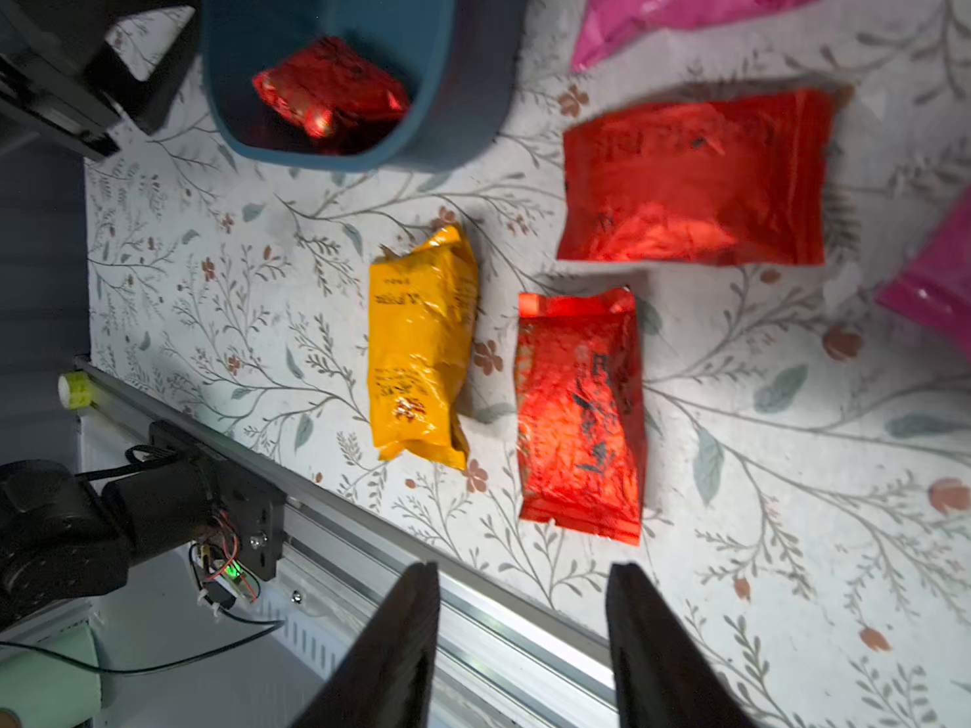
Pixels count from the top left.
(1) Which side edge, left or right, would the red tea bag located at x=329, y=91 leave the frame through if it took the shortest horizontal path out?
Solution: left
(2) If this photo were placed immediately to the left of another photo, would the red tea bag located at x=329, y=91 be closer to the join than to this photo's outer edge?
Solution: no
